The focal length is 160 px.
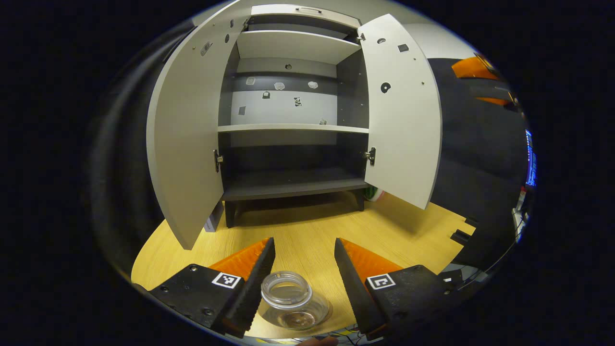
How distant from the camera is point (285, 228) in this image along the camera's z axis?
44.8 centimetres

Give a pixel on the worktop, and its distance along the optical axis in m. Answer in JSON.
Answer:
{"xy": [308, 226], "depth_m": 0.466}

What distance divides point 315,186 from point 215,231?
0.36m

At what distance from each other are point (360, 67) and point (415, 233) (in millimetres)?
719

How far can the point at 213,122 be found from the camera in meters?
0.28

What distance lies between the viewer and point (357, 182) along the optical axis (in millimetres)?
492

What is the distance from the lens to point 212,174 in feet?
0.97

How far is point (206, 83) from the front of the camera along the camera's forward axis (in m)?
0.20

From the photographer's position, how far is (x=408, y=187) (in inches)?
12.92

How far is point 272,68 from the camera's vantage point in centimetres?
51.8

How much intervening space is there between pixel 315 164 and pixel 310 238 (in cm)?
39.0

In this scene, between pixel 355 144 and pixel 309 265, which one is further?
pixel 355 144

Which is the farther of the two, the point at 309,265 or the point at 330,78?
the point at 330,78

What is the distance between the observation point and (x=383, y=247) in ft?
1.16

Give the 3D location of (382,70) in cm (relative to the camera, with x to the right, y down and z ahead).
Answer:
(23.2, -36.5, 32.3)

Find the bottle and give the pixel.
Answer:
(287, 304)

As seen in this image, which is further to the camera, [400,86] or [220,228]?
[220,228]

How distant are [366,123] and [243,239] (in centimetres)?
57.4

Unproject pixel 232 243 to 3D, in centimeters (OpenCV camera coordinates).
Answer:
(-21.1, 21.8, 35.7)
